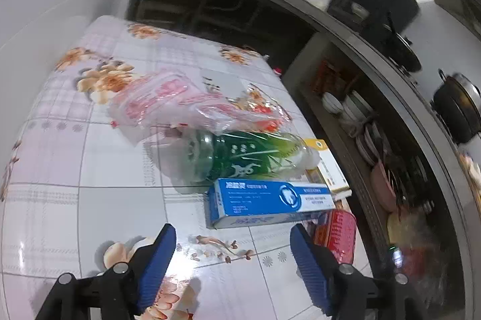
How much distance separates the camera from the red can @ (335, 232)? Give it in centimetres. About 23.8 centimetres from the camera.
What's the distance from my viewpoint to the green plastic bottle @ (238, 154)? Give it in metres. I'd estimate 0.223 metres.
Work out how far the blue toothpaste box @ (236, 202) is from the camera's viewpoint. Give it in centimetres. 22.1 centimetres from the camera.
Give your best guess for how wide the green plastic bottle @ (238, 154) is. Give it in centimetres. Roughly 5.6 centimetres.
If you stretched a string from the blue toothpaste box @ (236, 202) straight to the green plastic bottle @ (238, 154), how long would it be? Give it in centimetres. Looks like 5.2 centimetres.
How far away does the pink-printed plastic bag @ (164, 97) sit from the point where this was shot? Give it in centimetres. 22.6 centimetres from the camera.
